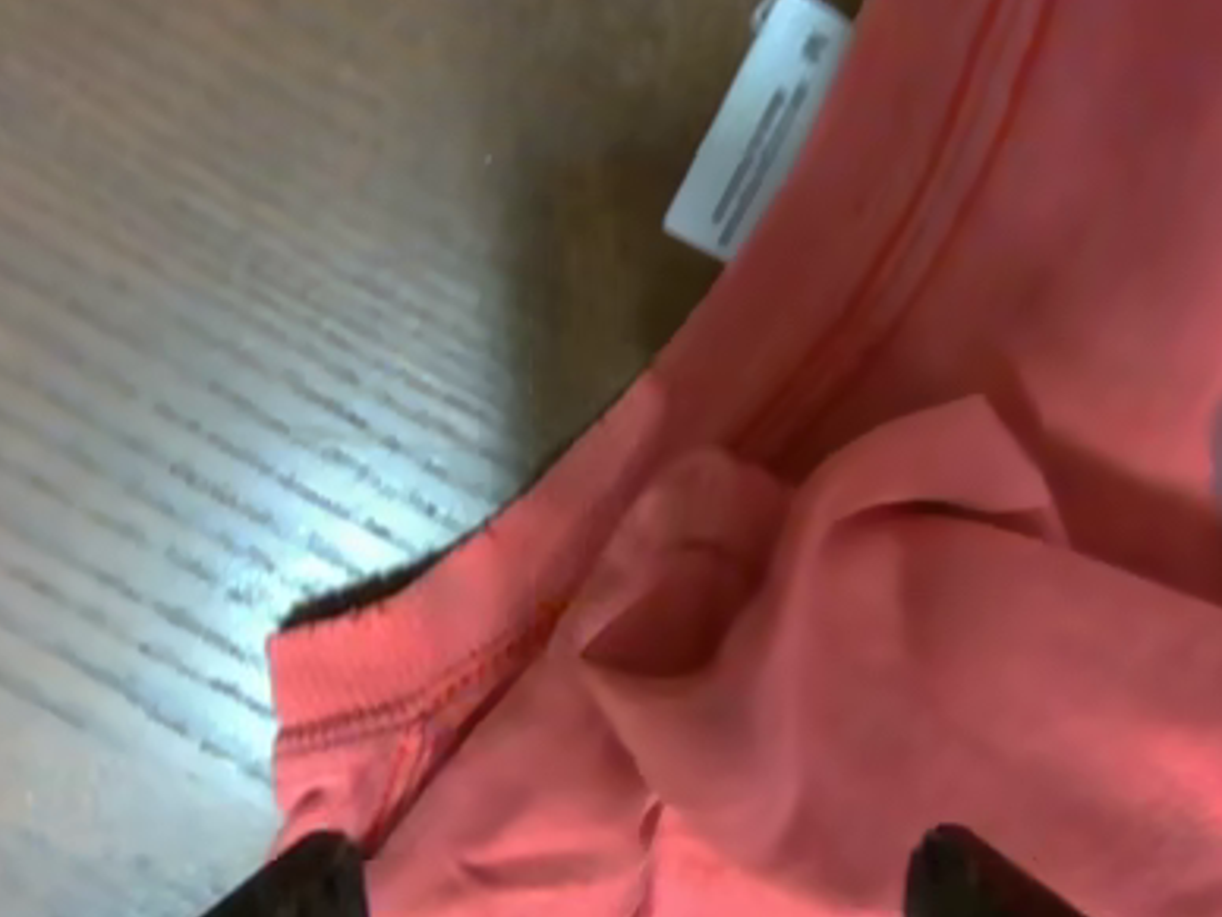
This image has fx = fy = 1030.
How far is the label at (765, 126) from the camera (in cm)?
12.7
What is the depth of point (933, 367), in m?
0.137
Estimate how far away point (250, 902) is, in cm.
7.6
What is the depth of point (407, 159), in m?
0.129
